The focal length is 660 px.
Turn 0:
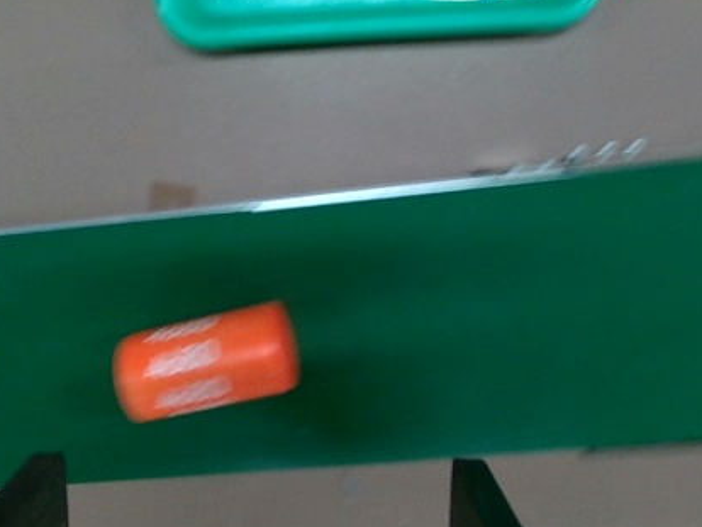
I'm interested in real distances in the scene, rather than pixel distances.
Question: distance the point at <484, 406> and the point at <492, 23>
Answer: 210 mm

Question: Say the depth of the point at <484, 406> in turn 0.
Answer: 359 mm

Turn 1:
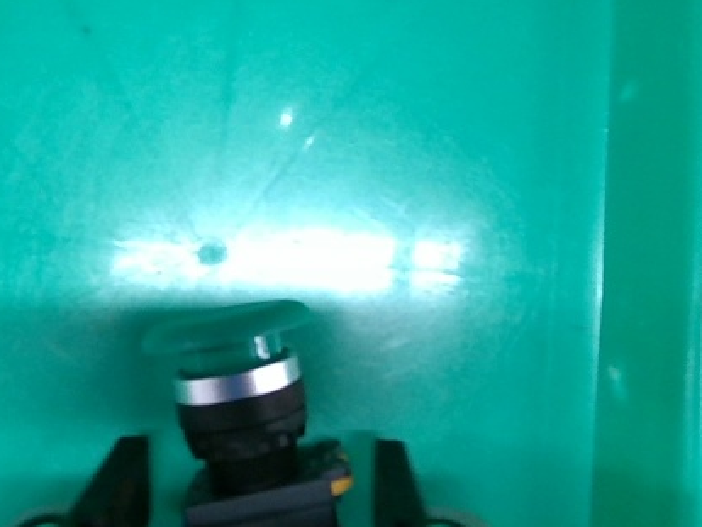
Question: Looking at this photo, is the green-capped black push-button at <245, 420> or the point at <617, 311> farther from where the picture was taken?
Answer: The point at <617, 311>

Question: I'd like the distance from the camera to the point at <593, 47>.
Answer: 187 mm

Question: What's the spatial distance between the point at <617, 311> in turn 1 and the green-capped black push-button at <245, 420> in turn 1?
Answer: 104 mm

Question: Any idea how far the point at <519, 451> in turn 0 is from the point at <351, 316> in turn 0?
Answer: 118 mm

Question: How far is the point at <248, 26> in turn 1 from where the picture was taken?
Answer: 175 mm

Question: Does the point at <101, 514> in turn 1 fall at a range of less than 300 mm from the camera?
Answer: Yep

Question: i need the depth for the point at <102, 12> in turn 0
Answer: 387 mm

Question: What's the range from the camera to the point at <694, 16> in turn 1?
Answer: 173 mm

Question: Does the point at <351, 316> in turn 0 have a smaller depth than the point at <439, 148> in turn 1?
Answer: Nope

